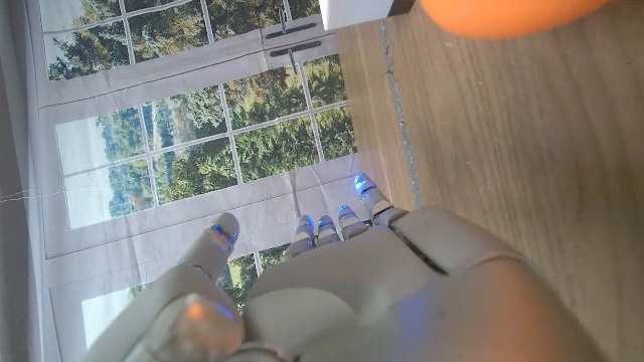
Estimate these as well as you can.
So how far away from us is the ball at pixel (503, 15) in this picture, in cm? around 6.6cm
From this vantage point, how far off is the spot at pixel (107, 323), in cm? around 49.2cm
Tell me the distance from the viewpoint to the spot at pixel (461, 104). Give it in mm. around 167mm
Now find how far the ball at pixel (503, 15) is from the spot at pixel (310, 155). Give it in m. around 0.472m
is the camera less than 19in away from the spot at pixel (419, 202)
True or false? true
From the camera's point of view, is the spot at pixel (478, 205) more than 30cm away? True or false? false
